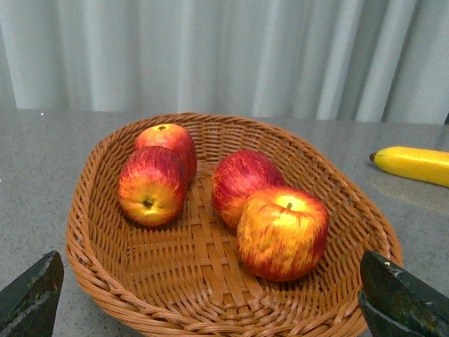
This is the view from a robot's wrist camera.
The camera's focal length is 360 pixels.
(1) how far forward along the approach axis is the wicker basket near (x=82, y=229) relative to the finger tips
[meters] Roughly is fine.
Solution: Around 0.12 meters forward.
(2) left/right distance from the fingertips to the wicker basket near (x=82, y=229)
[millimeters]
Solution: It comes to 74 millimeters left.
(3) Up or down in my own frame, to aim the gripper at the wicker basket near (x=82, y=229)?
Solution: Shift down.
